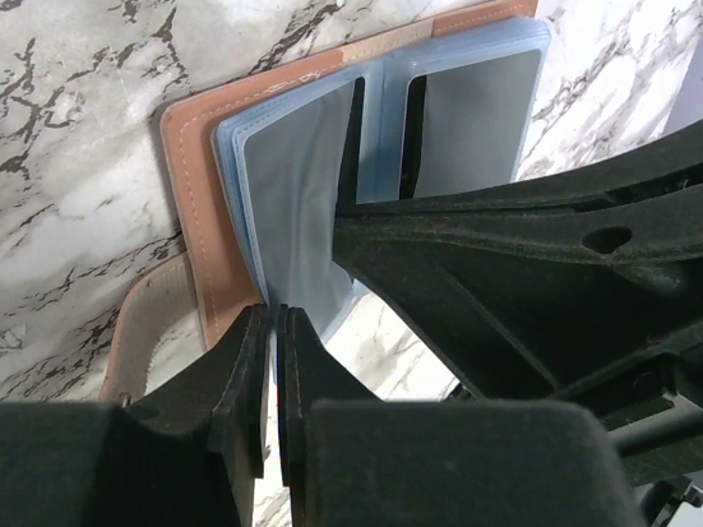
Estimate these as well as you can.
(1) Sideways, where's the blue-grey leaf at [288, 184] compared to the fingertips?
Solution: 0.004 meters to the right
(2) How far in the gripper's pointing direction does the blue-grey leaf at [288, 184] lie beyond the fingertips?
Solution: Roughly 0.025 meters
